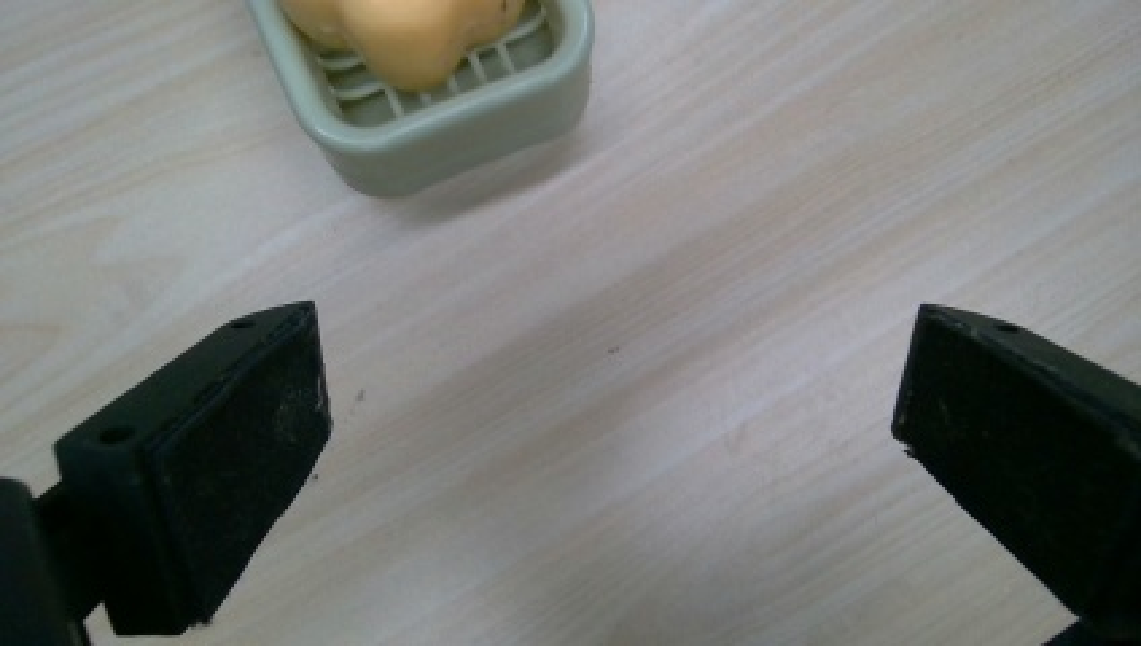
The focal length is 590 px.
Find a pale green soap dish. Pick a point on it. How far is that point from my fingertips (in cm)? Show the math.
Where the fingertips would meet: at (622, 333), depth ≈ 11.2 cm
Pale green soap dish: at (396, 138), depth ≈ 15.0 cm
Ahead = object depth − fingertip depth = 15.0 − 11.2 = 3.8 cm
Right of the fingertips ≈ -5.5 cm
Down from the fingertips ≈ -5.0 cm
Straight-line distance = √(ahead² + right² + down²) = √(3.8² + (-5.5)² + (-5.0)²) = 8.3 cm
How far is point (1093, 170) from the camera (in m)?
0.20
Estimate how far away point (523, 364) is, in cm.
17.9
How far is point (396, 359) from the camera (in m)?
0.18
